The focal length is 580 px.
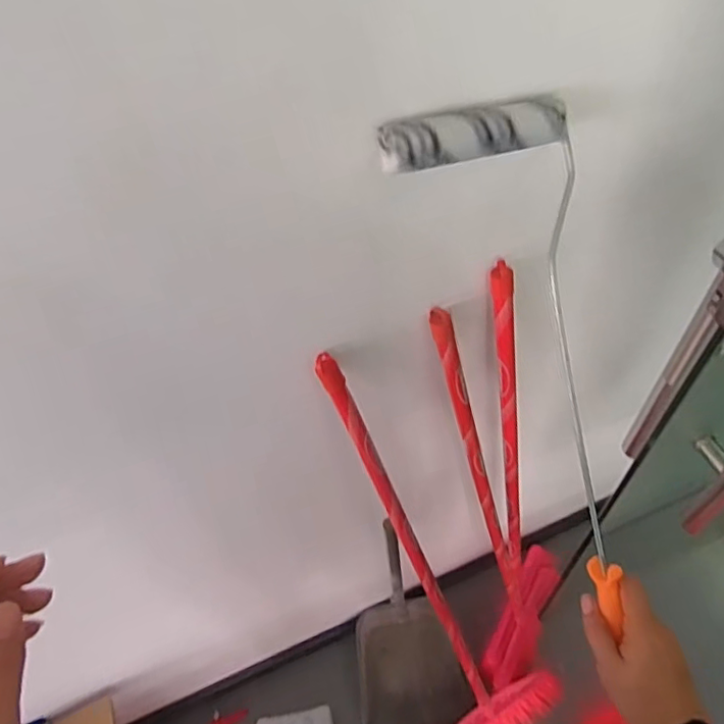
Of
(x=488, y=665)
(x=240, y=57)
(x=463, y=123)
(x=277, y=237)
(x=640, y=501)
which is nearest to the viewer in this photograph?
(x=463, y=123)

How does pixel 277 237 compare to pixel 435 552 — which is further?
pixel 435 552

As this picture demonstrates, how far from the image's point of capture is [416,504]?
1.075 meters

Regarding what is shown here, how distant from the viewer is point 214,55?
0.498 meters

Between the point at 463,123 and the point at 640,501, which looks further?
the point at 640,501

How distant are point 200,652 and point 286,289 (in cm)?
88.5

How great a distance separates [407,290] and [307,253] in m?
0.114

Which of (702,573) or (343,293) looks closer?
(343,293)

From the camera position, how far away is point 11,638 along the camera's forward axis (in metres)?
0.292

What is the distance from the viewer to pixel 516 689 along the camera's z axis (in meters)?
1.308

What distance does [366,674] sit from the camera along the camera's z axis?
1.413 meters

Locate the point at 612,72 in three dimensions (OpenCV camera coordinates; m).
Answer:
(0.261, -0.302, 0.585)

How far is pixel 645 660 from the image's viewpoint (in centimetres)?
47.8

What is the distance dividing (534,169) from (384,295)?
0.642ft

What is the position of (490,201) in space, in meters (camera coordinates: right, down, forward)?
(0.130, -0.163, 0.576)

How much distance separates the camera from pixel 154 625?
41.17 inches

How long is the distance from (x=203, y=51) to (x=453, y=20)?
0.798 feet

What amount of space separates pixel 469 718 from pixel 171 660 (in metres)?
0.631

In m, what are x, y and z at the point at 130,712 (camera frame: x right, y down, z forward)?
(-0.427, 0.642, 1.115)

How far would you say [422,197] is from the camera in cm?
58.0

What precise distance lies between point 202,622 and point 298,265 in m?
0.808

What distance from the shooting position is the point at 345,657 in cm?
143.0

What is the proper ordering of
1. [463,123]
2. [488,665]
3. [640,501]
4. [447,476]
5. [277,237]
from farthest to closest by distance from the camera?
[488,665] > [447,476] > [640,501] > [277,237] > [463,123]
